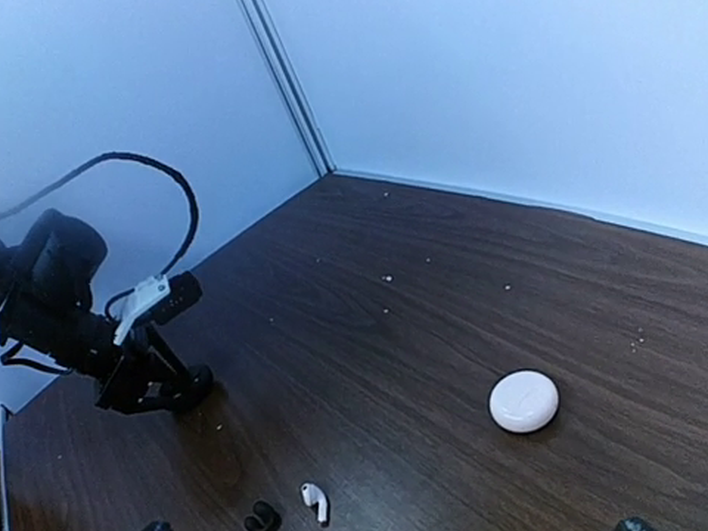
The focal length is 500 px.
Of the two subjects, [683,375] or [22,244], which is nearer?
[683,375]

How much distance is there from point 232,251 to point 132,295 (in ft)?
1.066

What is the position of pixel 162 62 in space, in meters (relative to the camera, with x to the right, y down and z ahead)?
(-0.310, -0.327, 0.725)

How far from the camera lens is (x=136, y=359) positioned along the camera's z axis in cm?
42.4

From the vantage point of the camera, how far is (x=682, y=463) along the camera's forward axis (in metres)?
0.250

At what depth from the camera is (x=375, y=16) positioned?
605 millimetres

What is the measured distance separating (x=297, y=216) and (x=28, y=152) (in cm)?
43.7

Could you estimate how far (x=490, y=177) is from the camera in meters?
0.619

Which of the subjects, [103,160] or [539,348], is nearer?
[539,348]

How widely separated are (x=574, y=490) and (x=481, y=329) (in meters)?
0.179

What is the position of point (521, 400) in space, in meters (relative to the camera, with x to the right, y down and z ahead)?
(0.116, 0.093, 0.325)

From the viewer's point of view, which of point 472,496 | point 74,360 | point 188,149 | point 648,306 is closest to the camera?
point 472,496

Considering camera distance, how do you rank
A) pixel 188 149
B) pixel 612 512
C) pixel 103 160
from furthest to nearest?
pixel 188 149
pixel 103 160
pixel 612 512

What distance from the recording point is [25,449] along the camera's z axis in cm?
54.2

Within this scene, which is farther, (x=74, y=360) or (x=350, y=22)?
(x=350, y=22)

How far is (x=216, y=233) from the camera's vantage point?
84.9 centimetres

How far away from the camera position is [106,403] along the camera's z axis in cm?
41.2

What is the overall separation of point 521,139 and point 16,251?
53.6 centimetres

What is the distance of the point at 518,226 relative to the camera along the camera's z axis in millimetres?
534

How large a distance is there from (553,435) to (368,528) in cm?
14.3

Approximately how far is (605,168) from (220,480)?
1.584 feet

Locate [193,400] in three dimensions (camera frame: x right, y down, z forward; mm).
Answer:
(-166, 136, 484)

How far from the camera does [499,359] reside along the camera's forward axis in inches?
15.34
